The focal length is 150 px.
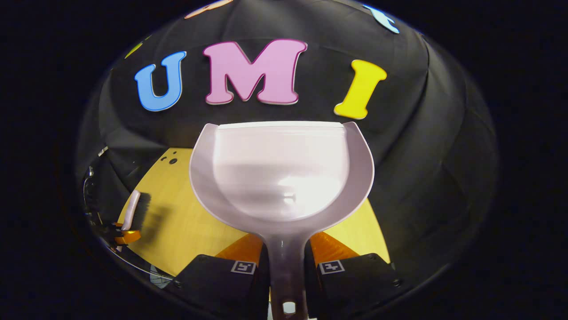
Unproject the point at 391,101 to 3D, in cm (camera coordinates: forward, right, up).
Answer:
(43.8, 47.0, 31.2)

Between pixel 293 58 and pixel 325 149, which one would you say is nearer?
pixel 325 149

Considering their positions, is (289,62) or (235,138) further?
(289,62)

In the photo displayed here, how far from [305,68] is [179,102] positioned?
541 mm

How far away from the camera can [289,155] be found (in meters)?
0.17

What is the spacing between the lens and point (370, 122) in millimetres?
534

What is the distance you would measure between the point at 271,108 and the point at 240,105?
4.78 inches

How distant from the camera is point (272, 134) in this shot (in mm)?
175

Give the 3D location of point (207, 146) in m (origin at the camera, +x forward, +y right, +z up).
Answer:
(0.162, -0.099, 0.025)

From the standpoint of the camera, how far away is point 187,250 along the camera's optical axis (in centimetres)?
26.8

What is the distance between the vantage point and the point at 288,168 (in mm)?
164

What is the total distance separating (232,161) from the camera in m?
0.17

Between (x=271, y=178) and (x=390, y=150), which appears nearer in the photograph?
(x=271, y=178)

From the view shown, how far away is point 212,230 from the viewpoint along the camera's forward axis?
1.151 ft

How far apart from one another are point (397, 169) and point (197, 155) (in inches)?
32.24

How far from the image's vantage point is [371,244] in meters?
0.34

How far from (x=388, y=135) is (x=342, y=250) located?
2.362ft
